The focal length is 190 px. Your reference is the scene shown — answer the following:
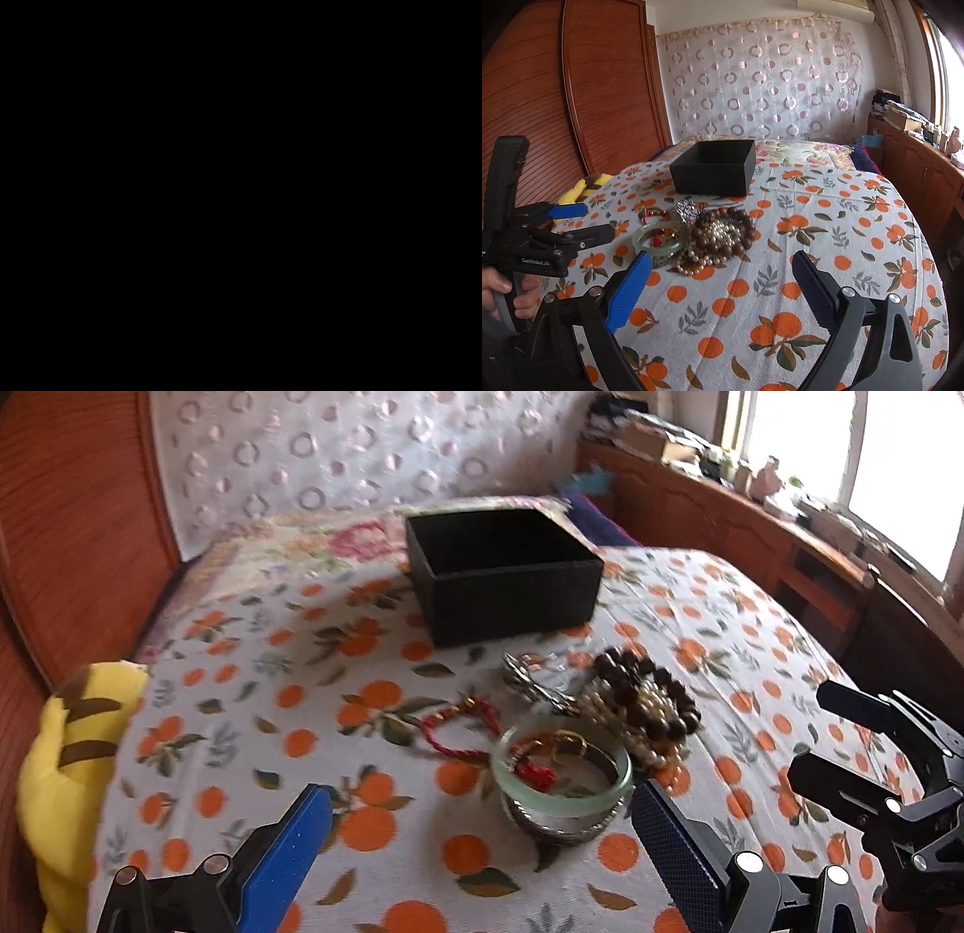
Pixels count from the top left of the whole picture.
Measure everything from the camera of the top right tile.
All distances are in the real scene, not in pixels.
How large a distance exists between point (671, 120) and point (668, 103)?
241 mm

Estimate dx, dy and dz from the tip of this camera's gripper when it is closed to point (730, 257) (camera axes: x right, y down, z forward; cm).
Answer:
(0.9, 2.4, 6.9)

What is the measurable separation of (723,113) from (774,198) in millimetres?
2038

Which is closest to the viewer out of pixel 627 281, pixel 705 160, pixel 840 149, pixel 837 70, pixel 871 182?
pixel 627 281

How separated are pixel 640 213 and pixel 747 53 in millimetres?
2089

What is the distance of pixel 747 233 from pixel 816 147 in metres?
1.22

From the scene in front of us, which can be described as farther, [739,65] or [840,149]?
[739,65]

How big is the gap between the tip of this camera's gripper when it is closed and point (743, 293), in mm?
62

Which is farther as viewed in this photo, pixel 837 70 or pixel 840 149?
pixel 837 70

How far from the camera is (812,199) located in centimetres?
26.4

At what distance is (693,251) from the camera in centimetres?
19.7

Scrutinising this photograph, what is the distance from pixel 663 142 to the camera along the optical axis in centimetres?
141.2

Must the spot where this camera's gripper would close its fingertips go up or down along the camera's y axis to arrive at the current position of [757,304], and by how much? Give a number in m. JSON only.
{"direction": "down", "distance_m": 0.056}

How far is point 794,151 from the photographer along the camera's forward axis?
1135 millimetres

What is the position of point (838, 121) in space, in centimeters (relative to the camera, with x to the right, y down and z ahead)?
(129.4, -89.8, 162.2)

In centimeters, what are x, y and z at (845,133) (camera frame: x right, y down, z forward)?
(139.8, -79.0, 165.4)

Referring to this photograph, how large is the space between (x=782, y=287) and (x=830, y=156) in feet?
3.73

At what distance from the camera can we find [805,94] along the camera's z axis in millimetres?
1616

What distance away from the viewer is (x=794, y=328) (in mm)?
123

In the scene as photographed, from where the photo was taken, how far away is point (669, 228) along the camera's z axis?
0.813ft

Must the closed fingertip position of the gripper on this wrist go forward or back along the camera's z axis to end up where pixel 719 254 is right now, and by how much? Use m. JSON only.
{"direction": "forward", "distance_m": 0.063}

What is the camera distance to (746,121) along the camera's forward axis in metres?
2.00

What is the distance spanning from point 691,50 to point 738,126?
1152mm

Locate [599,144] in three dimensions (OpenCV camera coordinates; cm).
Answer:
(-67.7, -32.8, 83.0)

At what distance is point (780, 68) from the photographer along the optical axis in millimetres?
1528

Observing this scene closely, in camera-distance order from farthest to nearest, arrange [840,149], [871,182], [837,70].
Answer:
[837,70] → [840,149] → [871,182]

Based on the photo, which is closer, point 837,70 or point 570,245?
point 570,245
